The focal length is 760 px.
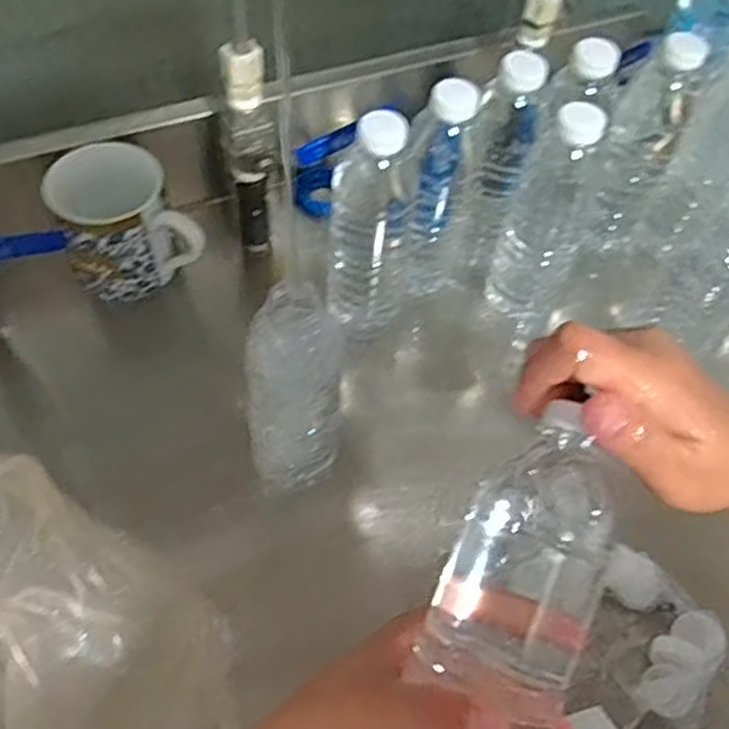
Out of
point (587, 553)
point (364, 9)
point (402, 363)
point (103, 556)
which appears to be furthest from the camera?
point (364, 9)

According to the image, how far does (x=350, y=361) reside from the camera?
65.5cm

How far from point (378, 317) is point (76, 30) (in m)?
0.357

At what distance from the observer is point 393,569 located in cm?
56.6

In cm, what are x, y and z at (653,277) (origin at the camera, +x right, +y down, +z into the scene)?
(26.7, -8.1, 70.7)

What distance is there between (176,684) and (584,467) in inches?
11.60

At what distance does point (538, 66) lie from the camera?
1.766 feet

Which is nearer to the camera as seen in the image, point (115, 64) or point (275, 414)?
point (275, 414)

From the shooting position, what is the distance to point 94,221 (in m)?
0.576

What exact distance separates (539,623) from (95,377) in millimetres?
720

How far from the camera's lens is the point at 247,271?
727mm

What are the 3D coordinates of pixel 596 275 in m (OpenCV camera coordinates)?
(0.219, -0.084, 0.720)

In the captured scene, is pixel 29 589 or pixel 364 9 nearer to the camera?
pixel 29 589

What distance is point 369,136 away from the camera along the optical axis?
493 mm

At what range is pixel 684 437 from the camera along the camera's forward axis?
304 millimetres

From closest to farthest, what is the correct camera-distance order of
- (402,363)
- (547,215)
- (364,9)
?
(547,215), (402,363), (364,9)

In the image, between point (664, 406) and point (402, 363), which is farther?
point (402, 363)

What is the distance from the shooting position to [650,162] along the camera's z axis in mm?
637

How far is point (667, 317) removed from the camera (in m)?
0.714

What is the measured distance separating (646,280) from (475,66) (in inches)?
10.30

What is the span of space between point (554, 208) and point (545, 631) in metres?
0.355

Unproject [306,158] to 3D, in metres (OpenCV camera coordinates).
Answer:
(-0.045, -0.157, 0.580)

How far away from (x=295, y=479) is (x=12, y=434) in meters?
0.349
